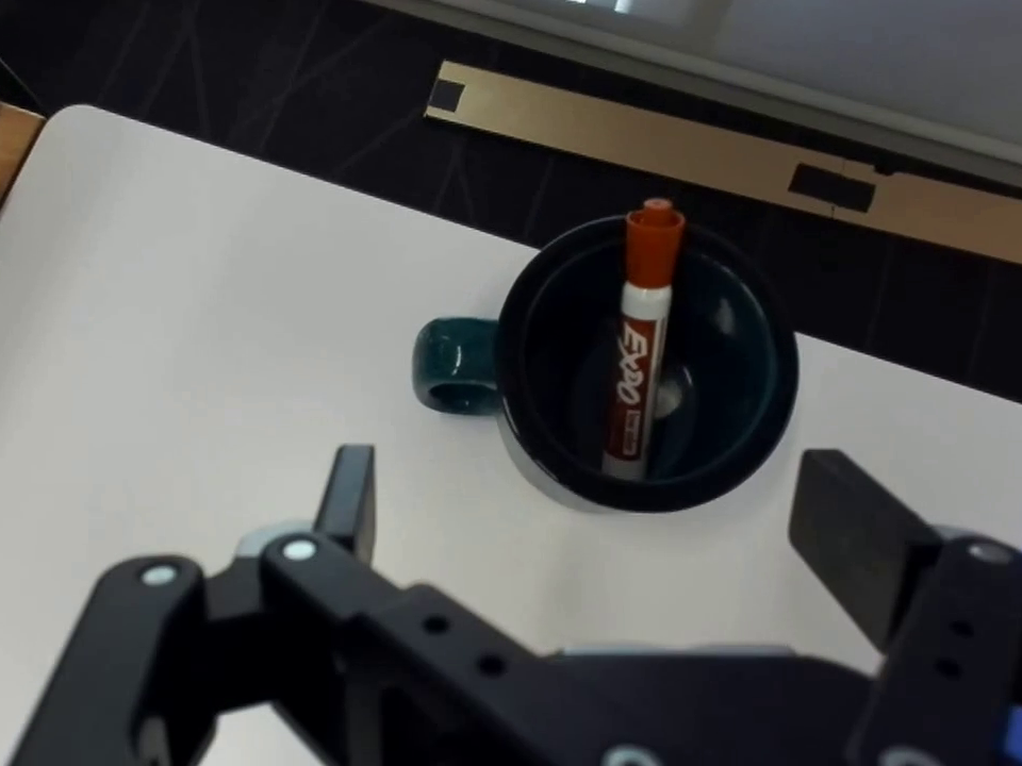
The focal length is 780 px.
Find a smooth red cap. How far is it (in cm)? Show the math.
Pixel: (654, 221)
Edge pixels: (655, 199), (655, 288)
Size in pixels = 288 - 199 = 89 px
Physical size ≈ 3.0 cm
Depth = focal length × physical size / size in pixels = 780 × 3.0 / 89 = 26.3 cm
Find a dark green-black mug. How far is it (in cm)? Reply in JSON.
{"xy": [521, 365], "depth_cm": 26.9}
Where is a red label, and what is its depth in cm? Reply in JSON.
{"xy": [639, 328], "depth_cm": 27.7}
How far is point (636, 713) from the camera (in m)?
0.079
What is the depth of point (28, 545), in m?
0.349
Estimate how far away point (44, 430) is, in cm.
36.0
